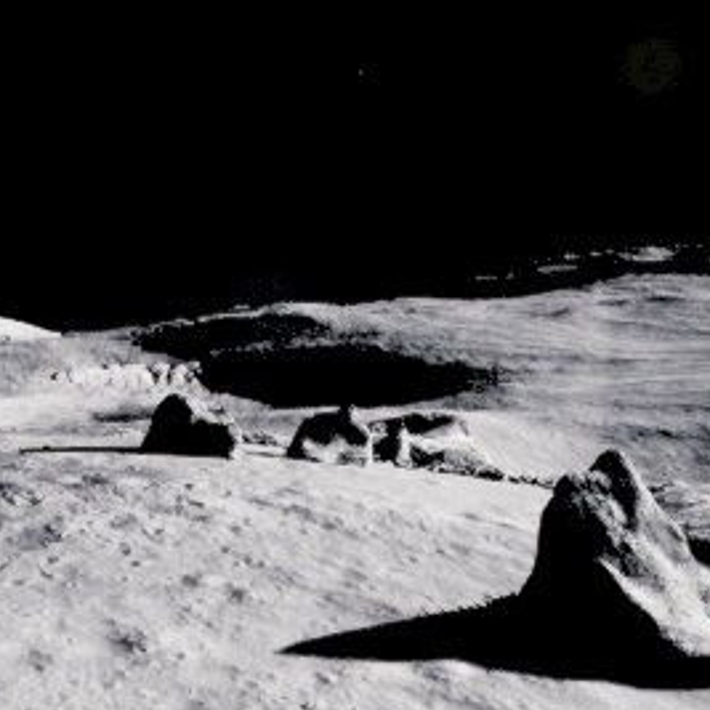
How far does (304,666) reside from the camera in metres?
11.2

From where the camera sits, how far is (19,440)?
3634cm

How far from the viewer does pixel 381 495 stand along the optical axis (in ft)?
79.6

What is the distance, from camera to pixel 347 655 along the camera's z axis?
38.3ft

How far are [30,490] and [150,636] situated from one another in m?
10.7

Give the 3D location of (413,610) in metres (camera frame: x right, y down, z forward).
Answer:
(1.02, 3.64, 13.73)

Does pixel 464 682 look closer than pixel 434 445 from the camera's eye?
Yes

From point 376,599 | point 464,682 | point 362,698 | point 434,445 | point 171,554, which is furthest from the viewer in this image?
point 434,445

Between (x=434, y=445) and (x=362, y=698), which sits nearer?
(x=362, y=698)

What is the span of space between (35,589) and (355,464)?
2187cm

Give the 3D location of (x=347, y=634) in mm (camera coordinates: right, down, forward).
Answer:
(49, 3548, 12469)

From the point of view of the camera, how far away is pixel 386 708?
1017cm

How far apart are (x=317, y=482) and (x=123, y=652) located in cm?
1470

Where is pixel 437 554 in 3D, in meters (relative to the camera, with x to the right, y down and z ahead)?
(1.75, 3.67, 17.44)

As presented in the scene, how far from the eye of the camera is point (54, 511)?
1928cm

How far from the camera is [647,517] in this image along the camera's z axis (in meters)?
14.3

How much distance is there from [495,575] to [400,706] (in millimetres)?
6287

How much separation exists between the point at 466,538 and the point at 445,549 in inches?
53.2

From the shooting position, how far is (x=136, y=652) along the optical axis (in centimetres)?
1138

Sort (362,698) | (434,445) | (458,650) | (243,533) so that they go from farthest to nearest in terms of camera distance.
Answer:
(434,445), (243,533), (458,650), (362,698)

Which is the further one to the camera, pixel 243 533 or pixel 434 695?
pixel 243 533

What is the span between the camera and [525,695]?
10834 mm

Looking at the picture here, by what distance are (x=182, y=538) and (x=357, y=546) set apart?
126 inches
